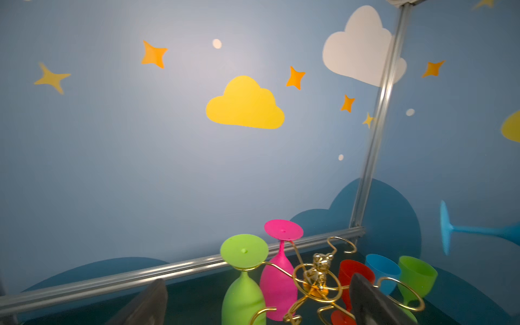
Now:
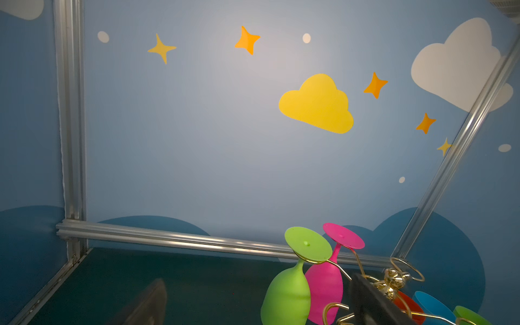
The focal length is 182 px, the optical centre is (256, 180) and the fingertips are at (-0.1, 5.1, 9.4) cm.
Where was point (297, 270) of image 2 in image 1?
[243, 278]
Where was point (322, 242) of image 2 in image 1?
[259, 245]
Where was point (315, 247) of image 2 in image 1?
[253, 252]
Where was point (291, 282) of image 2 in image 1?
[240, 293]
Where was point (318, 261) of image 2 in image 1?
[254, 267]
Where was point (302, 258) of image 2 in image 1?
[238, 268]
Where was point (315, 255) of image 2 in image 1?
[251, 261]
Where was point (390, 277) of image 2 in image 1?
[317, 262]
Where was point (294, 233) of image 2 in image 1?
[231, 244]
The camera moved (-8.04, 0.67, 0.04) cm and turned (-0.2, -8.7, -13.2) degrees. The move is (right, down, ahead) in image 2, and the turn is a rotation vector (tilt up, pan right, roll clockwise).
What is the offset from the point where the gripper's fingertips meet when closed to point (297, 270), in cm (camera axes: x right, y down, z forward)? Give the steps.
In image 1: (243, 278)
Lens distortion: small
With the camera's turn undone = (243, 278) rotated by (0.2, 8.7, 13.2) degrees = (249, 274)
Parallax in x = 249 - 297 = -48 px
Pixels from centre = 249 - 256 = -7 px
Depth = (focal length · move right - pixels from centre · move ahead) / parallax = (182 · (-8.04) - (-7) · 0.04) / (-48) = (-1463.28 - (-0.28)) / (-48) = -1463 / (-48) = 30.5 cm
Right of the camera ≈ 6.9 cm
Down from the camera ≈ 13.9 cm
Offset = (right, down, depth) - fingertips = (6.9, 13.9, 30.5) - (-0.1, 5.1, 9.4) = (7.0, 8.8, 21.1) cm
If I closed now, would that point be between the fingertips? no
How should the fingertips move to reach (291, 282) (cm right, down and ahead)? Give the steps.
In image 1: (240, 293)
Lens distortion: small
With the camera's turn undone = (240, 293) rotated by (0.2, 8.7, 13.2) degrees = (242, 287)
Parallax in x = 242 - 291 = -49 px
Pixels from centre = 242 - 256 = -14 px
Depth = (focal length · move right - pixels from centre · move ahead) / parallax = (182 · (-8.04) - (-14) · 0.04) / (-49) = (-1463.28 - (-0.56)) / (-49) = -1462.72 / (-49) = 29.9 cm
Right of the camera ≈ 5.8 cm
Down from the camera ≈ 15.5 cm
Offset = (right, down, depth) - fingertips = (5.8, 15.5, 29.9) - (-0.1, 5.1, 9.4) = (5.9, 10.4, 20.5) cm
If I closed now, would that point be between the fingertips? no
